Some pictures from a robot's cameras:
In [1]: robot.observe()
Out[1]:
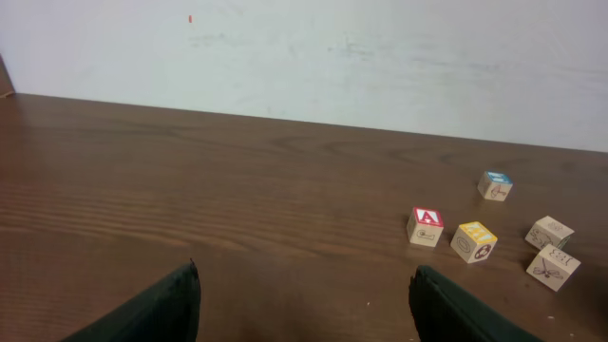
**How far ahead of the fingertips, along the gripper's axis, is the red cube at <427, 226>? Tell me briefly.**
Close to 8.1 in.

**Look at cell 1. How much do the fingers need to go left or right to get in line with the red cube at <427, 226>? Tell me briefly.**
Maybe 5.2 in right.

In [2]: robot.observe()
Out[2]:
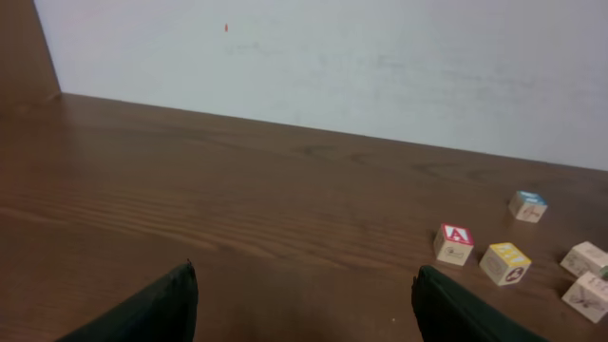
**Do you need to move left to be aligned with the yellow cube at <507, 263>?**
No

